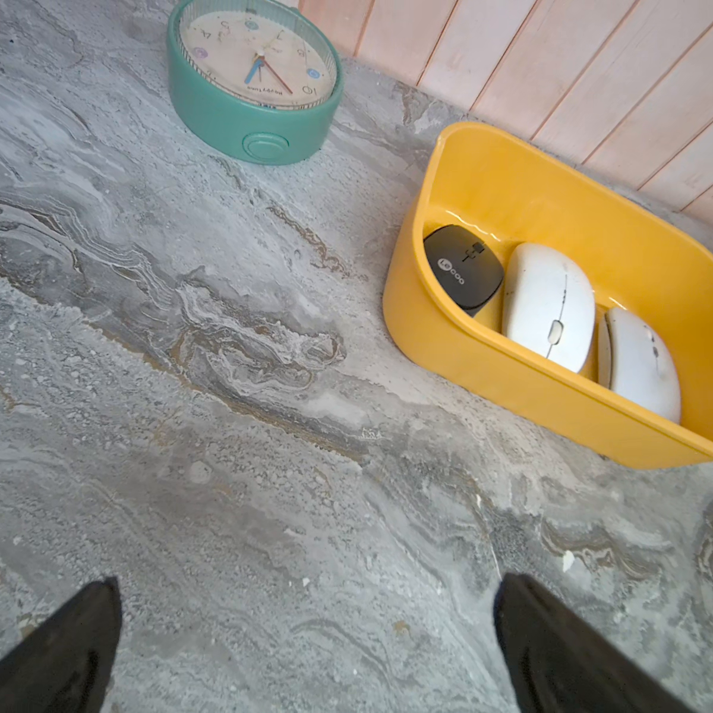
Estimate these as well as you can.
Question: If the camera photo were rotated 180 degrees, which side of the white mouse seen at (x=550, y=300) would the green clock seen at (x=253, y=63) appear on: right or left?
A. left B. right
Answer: B

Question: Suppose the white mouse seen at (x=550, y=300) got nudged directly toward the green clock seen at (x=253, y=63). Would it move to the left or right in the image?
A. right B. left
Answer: B

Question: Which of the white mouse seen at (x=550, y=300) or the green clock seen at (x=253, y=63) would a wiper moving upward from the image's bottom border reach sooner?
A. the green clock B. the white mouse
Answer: B

